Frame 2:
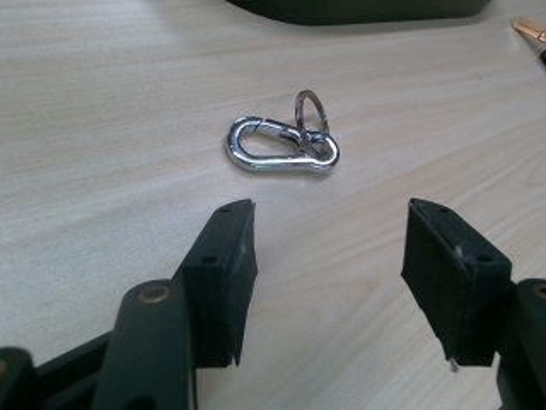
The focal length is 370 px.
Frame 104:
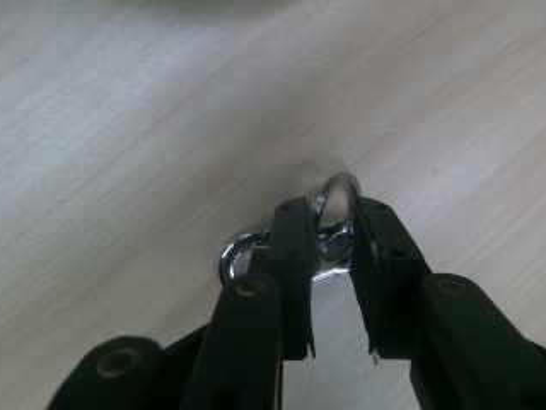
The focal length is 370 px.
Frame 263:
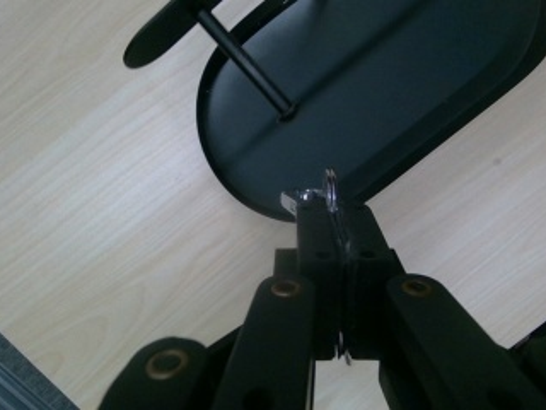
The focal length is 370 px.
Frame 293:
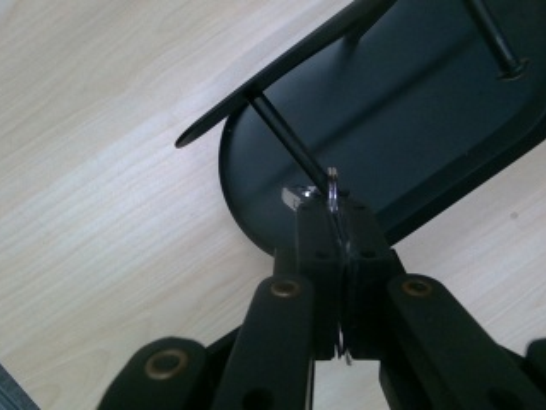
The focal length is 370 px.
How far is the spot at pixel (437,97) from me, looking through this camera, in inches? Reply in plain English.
The range from the camera to the spot at pixel (437,97) is 11.0in.

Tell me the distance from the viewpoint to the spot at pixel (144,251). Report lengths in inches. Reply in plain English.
The z-distance from the camera to the spot at pixel (144,251) is 11.5in.

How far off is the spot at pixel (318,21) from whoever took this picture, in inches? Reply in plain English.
In camera coordinates, the spot at pixel (318,21) has a depth of 10.7in.

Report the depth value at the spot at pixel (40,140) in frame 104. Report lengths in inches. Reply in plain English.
Along the camera's viewing axis, the spot at pixel (40,140) in frame 104 is 4.0in out.

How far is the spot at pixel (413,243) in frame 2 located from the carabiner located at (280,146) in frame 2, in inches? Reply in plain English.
distance from the spot at pixel (413,243) in frame 2 to the carabiner located at (280,146) in frame 2 is roughly 3.4in

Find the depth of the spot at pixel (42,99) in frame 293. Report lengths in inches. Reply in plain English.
Measured from the camera, the spot at pixel (42,99) in frame 293 is 10.9in away.

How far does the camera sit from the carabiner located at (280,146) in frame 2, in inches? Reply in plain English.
The range from the camera to the carabiner located at (280,146) in frame 2 is 6.4in.

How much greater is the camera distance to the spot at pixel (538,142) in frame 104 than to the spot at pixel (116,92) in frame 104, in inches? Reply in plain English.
The front-to-back separation from the spot at pixel (116,92) in frame 104 back to the spot at pixel (538,142) in frame 104 is 1.2in.

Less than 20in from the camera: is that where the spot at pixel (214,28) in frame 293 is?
yes

